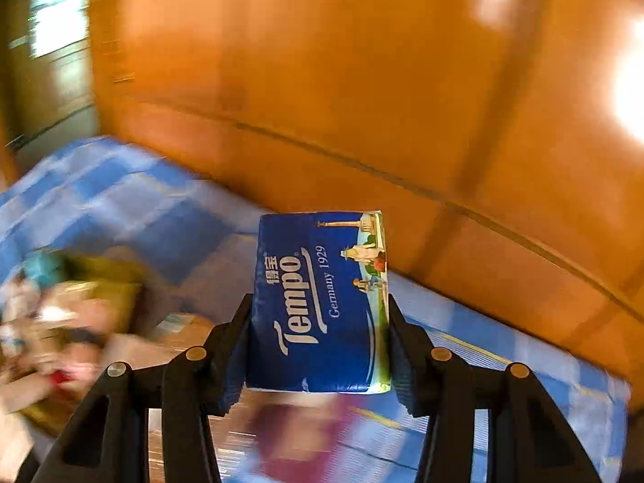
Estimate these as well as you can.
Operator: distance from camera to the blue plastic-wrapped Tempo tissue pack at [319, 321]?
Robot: Maybe 9.2 centimetres.
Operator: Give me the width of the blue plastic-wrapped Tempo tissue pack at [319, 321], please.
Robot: About 4.8 centimetres across.
